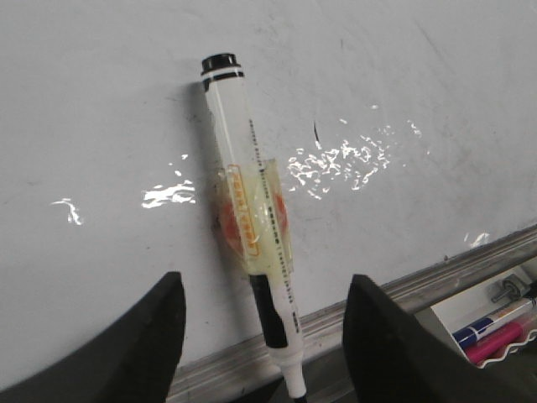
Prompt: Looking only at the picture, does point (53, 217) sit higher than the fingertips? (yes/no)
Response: yes

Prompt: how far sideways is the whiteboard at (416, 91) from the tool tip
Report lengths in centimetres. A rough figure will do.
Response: right: 8 centimeters

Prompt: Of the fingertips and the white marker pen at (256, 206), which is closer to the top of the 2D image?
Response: the white marker pen at (256, 206)

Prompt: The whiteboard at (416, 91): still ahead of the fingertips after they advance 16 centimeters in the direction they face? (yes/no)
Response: no

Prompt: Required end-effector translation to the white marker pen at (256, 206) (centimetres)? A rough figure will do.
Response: left: 0 centimeters; up: 1 centimeter; forward: 4 centimeters

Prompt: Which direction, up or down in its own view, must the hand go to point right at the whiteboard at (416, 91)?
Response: up

